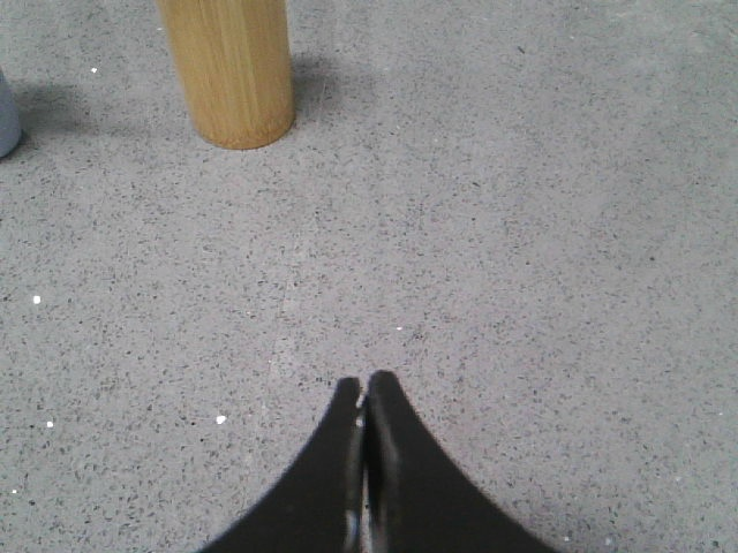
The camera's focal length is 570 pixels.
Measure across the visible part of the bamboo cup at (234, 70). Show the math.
True size: about 7.5 cm
Opposite edges: (179, 76), (289, 66)
Apparent size = sqrt((289 - 179)^2 + (76 - 66)^2) = 110 px
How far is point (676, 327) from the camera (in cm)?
34.4
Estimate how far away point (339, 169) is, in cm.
41.3
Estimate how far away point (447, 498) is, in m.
0.072
